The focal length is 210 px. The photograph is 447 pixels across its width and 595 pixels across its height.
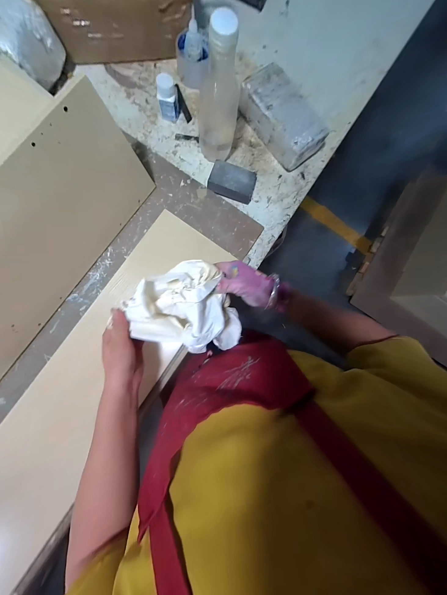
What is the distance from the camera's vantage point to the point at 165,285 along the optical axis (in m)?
0.322

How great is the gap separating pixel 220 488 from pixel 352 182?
6.766 ft

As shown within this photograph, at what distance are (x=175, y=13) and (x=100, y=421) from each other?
81.5cm

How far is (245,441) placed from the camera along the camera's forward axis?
203 mm

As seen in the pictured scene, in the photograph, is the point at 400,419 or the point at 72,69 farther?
the point at 72,69

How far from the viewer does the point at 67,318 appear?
17.10 inches

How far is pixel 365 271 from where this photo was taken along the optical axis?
1374mm

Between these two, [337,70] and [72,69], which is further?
[337,70]

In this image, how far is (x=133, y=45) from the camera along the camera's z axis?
48.0 centimetres

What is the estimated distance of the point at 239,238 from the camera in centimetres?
47.9

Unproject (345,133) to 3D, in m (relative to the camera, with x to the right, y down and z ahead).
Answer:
(0.324, -0.436, 0.551)

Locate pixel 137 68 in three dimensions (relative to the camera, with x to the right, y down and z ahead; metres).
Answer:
(-0.211, -0.563, 0.509)

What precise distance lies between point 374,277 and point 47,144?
5.308ft

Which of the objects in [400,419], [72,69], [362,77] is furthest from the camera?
[362,77]

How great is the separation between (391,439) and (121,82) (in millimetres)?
802

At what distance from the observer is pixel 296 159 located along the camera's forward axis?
1.564 ft

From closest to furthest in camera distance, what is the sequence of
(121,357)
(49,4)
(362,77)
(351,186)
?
(121,357), (49,4), (362,77), (351,186)

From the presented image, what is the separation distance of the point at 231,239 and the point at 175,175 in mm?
197

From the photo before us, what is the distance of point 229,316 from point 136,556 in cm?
29.1

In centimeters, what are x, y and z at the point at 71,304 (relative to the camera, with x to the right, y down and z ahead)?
(-31.7, 1.6, 43.3)

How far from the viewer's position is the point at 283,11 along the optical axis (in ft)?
1.871

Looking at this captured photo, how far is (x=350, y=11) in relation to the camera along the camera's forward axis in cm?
59.8

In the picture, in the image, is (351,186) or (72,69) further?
(351,186)
